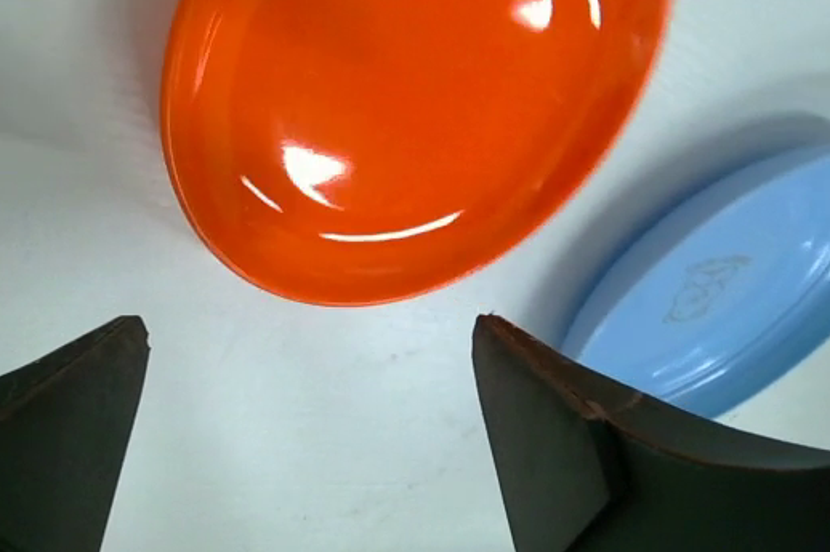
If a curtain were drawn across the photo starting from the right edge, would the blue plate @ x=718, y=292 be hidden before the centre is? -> yes
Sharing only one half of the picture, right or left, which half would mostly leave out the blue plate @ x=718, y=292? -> left
